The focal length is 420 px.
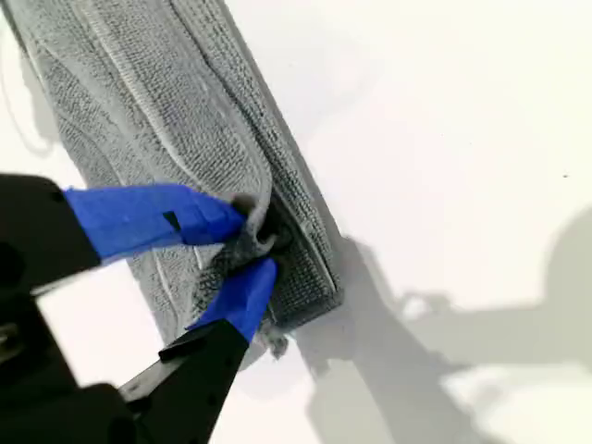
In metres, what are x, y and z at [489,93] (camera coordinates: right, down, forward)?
(0.053, -0.035, 0.116)

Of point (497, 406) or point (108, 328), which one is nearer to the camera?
point (497, 406)

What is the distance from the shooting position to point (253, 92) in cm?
14.9

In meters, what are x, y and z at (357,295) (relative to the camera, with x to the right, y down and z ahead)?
(0.022, 0.028, 0.157)

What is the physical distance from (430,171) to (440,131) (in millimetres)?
12

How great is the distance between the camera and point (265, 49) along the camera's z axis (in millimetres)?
150

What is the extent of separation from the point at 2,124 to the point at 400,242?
0.277 metres

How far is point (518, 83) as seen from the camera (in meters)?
0.112

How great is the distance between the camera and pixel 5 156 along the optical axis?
28.7cm

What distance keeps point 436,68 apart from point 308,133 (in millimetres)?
48

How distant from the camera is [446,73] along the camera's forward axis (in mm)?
121

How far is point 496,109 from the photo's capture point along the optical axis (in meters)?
0.116

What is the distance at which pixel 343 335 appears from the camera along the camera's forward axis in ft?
0.544

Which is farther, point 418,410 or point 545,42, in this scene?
point 418,410

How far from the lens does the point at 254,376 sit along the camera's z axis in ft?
0.654

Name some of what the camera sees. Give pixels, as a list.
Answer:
- towel (140, 103)

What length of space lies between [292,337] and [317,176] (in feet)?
0.238

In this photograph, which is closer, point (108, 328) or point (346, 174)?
point (346, 174)
